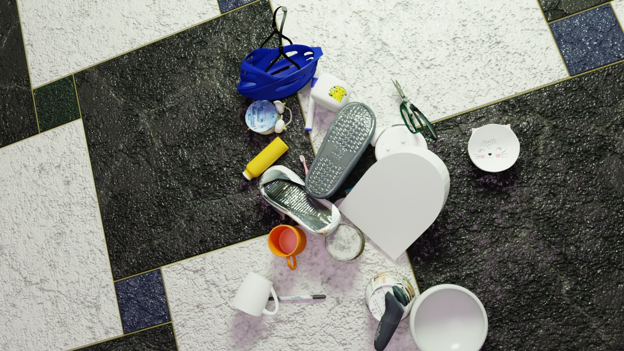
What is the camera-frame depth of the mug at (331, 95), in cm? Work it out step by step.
Opposite edges: (315, 83), (348, 102)
Actual size parallel to the image plane ≈ 9.9 cm
Size in pixels = √((348 − 315)² + (102 − 83)²) = 38 px
Focal length ≈ 450 px
Depth = focal length × actual size ÷ size in pixels = 450 × 9.9 ÷ 38 = 117.2 cm
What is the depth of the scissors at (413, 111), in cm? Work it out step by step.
Opposite edges: (392, 81), (437, 137)
Actual size parallel to the image plane ≈ 18.2 cm
Size in pixels = √((437 − 392)² + (137 − 81)²) = 72 px
Depth = focal length × actual size ÷ size in pixels = 450 × 18.2 ÷ 72 = 113.8 cm
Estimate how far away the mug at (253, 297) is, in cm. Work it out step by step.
Opposite edges: (238, 287), (278, 307)
Actual size parallel to the image plane ≈ 11.3 cm
Size in pixels = √((278 − 238)² + (307 − 287)²) = 45 px
Depth = focal length × actual size ÷ size in pixels = 450 × 11.3 ÷ 45 = 113.0 cm
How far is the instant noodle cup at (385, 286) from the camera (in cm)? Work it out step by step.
Opposite edges: (364, 296), (415, 296)
Actual size parallel to the image plane ≈ 11.8 cm
Size in pixels = 415 − 364 = 51 px
Depth = focal length × actual size ÷ size in pixels = 450 × 11.8 ÷ 51 = 104.1 cm
